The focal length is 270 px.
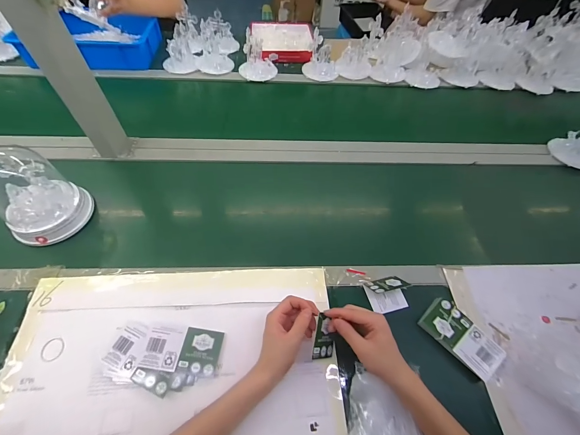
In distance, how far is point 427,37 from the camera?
942 mm

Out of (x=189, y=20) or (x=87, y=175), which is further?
(x=189, y=20)

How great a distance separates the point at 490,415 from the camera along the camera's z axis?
0.45 meters

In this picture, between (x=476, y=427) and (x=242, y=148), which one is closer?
(x=476, y=427)

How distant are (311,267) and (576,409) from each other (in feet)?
1.51

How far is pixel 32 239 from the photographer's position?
56.1cm

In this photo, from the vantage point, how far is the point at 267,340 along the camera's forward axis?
432 mm

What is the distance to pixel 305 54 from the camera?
0.98 m

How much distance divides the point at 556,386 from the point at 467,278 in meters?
0.20

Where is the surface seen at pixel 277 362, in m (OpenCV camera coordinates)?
(-0.019, 0.222, 0.420)

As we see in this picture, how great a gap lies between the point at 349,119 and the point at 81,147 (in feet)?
2.94

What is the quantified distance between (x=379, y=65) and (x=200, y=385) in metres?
1.08

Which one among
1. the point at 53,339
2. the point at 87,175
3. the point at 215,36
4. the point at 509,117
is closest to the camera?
the point at 53,339

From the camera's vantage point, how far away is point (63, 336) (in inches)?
18.56

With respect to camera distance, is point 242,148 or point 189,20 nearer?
point 242,148

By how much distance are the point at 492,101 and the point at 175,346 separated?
1358 mm

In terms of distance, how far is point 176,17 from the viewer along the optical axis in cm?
99.3

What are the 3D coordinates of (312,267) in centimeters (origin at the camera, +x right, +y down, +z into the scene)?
(4.6, 10.2, 56.0)

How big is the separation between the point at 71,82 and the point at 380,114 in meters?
0.97

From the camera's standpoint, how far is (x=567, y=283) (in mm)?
553

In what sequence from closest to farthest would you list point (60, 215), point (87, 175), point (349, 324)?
point (349, 324) < point (60, 215) < point (87, 175)

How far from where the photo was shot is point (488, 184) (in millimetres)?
1039

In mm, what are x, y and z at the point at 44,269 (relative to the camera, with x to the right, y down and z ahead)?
(-484, 102, 542)
